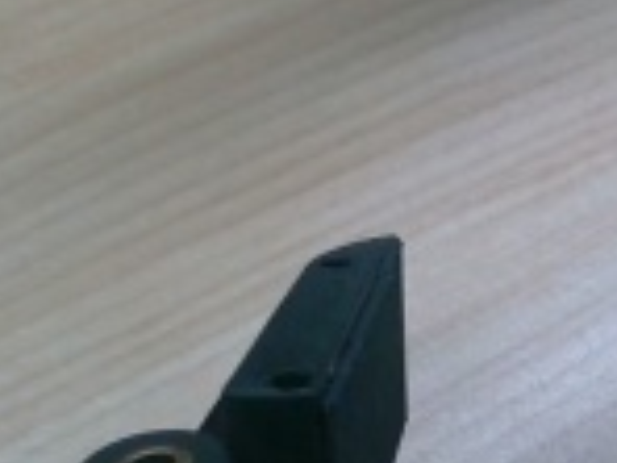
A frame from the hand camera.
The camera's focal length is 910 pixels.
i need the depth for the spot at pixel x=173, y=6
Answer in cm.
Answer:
The spot at pixel x=173, y=6 sits about 21.2 centimeters away.
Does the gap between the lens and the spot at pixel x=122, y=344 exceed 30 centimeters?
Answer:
nope
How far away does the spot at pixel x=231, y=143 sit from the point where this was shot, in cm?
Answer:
It's roughly 18.2 centimeters from the lens.
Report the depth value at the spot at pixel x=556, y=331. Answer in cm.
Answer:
The spot at pixel x=556, y=331 sits about 14.5 centimeters away.
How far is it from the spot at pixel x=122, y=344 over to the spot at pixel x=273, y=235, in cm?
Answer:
Roughly 3.1 centimeters in a straight line.
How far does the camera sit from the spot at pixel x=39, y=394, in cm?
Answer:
Roughly 15.3 centimeters.
